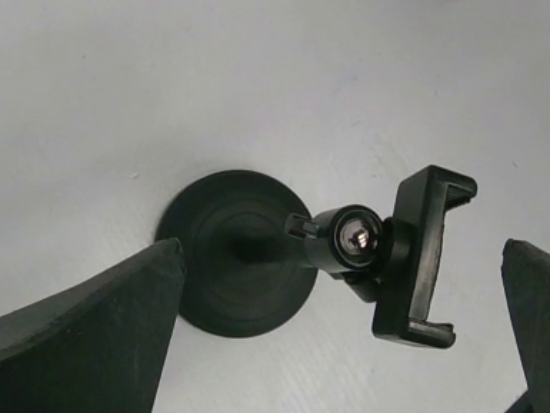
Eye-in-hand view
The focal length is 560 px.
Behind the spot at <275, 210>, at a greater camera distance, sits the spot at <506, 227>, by 8cm.
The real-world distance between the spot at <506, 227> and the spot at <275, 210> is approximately 22cm.
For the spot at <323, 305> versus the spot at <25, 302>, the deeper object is the spot at <323, 305>.
